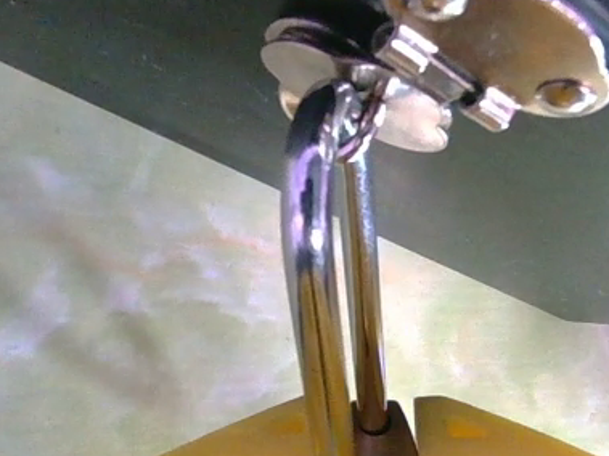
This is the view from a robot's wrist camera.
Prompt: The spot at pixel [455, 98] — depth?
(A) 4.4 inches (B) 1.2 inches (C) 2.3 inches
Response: (C) 2.3 inches

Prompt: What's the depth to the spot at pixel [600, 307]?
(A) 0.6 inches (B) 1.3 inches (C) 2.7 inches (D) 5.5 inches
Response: (D) 5.5 inches

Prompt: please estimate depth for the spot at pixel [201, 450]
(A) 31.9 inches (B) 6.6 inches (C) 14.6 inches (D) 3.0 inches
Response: (D) 3.0 inches

